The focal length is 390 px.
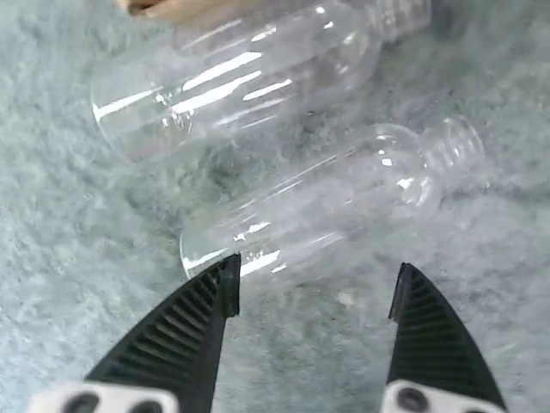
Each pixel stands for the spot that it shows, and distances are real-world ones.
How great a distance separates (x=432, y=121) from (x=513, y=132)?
0.099 ft

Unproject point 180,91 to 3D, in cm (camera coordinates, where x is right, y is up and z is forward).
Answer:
(-4.5, 5.1, 17.1)

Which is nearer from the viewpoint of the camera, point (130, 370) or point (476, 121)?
point (130, 370)

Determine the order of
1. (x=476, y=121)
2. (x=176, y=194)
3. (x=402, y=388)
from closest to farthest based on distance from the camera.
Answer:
1. (x=402, y=388)
2. (x=476, y=121)
3. (x=176, y=194)

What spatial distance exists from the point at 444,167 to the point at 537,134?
0.114 feet

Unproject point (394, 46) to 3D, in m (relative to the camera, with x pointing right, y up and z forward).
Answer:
(0.043, 0.061, 0.148)

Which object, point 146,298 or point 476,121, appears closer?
point 476,121

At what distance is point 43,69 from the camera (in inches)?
7.18

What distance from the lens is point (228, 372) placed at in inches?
8.51

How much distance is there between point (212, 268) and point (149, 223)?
8.6 cm

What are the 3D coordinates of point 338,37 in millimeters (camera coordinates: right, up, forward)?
(21, 66, 151)

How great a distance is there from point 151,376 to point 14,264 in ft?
0.635

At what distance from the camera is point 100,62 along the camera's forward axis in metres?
0.175

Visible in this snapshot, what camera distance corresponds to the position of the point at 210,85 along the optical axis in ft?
0.549

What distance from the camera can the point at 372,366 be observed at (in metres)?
0.195

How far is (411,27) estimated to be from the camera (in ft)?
0.476

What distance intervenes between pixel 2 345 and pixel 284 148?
0.767 ft

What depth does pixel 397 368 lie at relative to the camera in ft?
0.283

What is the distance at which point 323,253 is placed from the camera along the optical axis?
181 millimetres

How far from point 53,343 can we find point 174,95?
0.178 meters

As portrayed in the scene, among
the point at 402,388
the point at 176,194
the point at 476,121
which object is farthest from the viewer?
the point at 176,194

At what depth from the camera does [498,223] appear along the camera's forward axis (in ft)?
0.527

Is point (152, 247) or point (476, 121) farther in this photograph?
point (152, 247)
